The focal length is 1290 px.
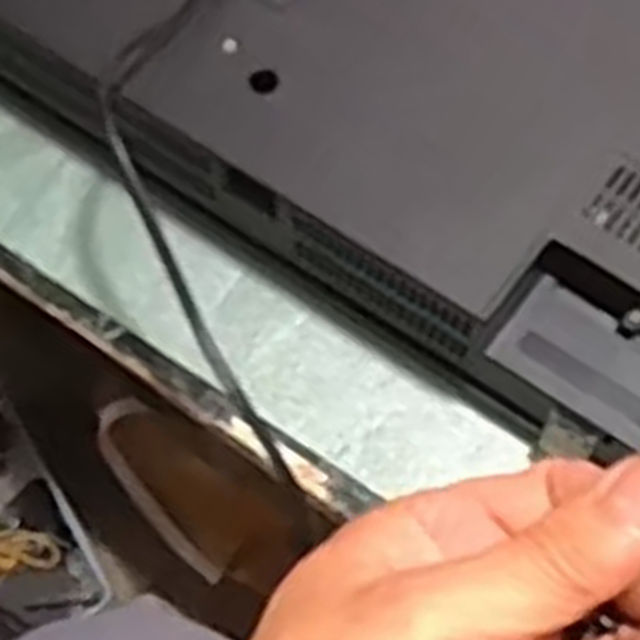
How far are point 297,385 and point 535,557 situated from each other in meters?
0.298

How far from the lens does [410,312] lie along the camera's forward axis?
0.498 metres

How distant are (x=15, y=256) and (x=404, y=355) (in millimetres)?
179

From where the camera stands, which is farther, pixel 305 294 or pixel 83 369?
pixel 83 369

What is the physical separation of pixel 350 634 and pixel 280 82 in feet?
1.055

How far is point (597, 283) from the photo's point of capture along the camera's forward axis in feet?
1.600

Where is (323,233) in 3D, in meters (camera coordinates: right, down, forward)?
(0.002, -0.033, 0.503)

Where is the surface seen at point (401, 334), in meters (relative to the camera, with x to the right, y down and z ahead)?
(0.034, 0.006, 0.540)

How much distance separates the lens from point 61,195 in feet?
1.927

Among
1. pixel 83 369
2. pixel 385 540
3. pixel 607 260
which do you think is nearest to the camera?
pixel 385 540

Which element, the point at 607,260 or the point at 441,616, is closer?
the point at 441,616

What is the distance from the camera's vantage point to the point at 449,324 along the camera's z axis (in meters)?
0.488

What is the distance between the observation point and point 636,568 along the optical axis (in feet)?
0.839

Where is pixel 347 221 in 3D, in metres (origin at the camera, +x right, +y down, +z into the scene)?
(0.011, -0.038, 0.494)

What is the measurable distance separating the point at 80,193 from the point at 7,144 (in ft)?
0.138

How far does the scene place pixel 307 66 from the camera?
1.747 feet

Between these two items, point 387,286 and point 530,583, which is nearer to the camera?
point 530,583

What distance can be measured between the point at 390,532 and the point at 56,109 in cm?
35.7

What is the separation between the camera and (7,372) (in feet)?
2.737

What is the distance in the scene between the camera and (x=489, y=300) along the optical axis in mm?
476

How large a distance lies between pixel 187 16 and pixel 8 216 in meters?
0.123

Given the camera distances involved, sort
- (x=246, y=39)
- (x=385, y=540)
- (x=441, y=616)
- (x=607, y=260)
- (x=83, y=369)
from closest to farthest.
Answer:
(x=441, y=616)
(x=385, y=540)
(x=607, y=260)
(x=246, y=39)
(x=83, y=369)

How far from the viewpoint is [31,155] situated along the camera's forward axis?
595 millimetres
